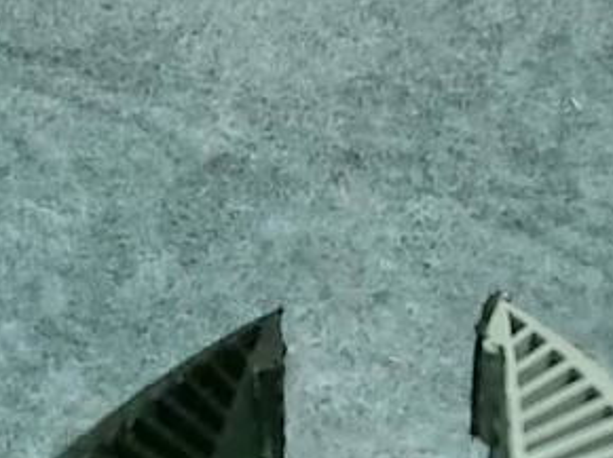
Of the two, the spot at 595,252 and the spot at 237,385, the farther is the spot at 595,252.
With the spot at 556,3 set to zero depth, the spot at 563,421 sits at -8.4 centimeters.
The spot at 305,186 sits 18.1 centimeters from the camera.
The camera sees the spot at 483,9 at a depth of 18.8 centimeters.
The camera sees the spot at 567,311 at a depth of 17.4 centimeters.
